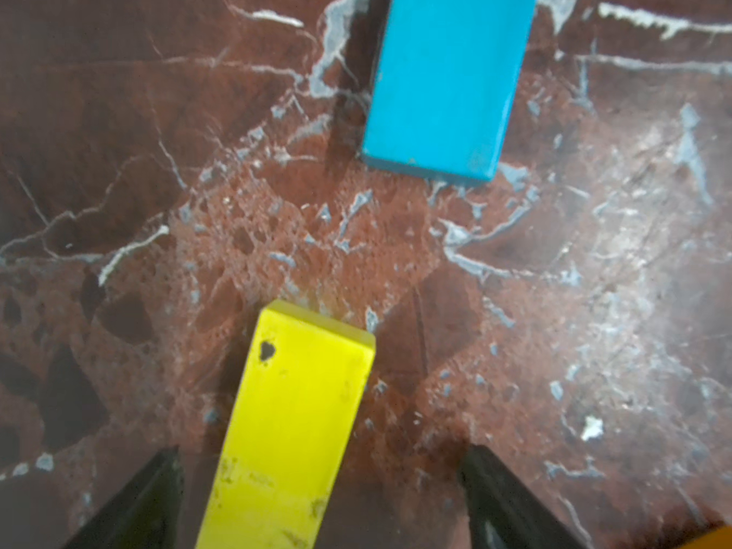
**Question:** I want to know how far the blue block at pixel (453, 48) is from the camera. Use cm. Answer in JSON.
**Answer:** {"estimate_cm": 7.7}

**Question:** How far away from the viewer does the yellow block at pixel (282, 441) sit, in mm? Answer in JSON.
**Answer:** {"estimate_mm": 90}

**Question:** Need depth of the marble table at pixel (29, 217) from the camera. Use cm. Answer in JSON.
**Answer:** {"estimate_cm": 9.7}

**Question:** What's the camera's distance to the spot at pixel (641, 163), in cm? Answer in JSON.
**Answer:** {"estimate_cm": 9.3}

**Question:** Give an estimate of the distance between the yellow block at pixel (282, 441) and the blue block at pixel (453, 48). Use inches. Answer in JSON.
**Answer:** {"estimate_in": 3.6}

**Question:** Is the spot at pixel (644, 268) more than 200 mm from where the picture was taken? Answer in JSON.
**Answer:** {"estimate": false}

